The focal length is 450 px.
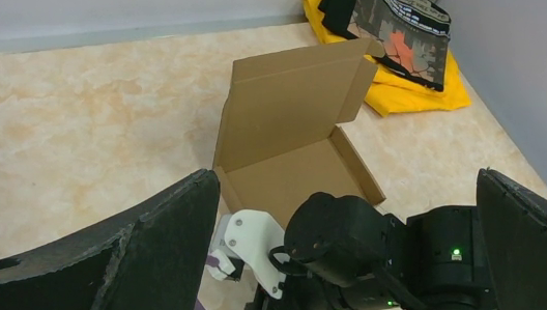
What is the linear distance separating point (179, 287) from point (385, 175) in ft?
1.967

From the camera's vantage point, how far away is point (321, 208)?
1.135ft

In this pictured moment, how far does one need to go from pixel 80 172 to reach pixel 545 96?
2.651 feet

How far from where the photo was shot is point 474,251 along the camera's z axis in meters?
0.307

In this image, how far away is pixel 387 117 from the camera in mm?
755

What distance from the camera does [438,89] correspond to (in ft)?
2.541

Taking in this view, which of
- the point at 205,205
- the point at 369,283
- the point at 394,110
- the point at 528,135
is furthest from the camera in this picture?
the point at 528,135

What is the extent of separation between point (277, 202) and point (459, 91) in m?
0.452

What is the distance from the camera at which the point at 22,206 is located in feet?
1.713

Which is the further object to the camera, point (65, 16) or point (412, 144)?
point (412, 144)

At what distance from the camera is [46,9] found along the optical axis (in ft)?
2.020

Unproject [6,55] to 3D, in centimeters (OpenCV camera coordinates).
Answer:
(-32.9, -12.6, 60.8)

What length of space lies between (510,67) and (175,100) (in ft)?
2.187

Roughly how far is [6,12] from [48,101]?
12.2 centimetres

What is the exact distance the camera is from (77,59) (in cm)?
63.4

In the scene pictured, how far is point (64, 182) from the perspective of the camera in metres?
0.547

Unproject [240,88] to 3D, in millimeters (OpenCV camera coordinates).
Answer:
(-33, -71, 486)

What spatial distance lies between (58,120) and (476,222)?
49.3 cm

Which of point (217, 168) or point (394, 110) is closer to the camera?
point (217, 168)

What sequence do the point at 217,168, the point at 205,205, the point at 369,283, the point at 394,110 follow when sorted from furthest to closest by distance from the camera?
1. the point at 394,110
2. the point at 217,168
3. the point at 369,283
4. the point at 205,205

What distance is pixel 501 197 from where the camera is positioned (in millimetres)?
118

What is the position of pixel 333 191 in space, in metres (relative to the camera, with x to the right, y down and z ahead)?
(0.087, 0.052, 0.643)

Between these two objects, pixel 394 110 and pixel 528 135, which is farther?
pixel 528 135
